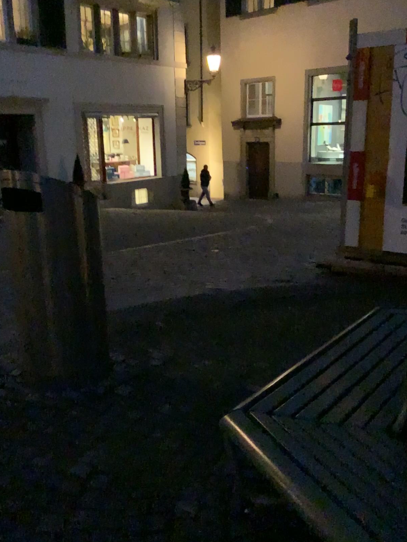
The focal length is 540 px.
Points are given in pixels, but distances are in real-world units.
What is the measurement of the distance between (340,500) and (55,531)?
41.2 inches

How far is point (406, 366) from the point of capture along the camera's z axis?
2.23 meters

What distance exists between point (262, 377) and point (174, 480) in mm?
1069

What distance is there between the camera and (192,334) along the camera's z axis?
382 centimetres

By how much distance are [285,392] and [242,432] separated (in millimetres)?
329

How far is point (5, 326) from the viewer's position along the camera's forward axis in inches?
159

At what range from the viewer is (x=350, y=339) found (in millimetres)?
2518

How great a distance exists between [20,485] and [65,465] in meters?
0.19

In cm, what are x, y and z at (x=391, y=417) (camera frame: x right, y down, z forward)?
(64, 50, 186)

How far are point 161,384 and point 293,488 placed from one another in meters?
1.63

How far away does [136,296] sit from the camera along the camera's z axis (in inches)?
185

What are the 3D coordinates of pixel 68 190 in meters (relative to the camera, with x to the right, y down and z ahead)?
(-0.68, -0.40, 2.65)

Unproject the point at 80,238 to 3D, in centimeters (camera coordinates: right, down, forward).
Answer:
(-63, -17, 274)

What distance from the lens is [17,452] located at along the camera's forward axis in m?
2.33

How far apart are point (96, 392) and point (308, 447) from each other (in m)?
1.52

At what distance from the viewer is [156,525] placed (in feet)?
6.21

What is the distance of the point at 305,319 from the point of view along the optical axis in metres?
4.06

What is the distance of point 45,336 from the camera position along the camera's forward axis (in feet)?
9.41
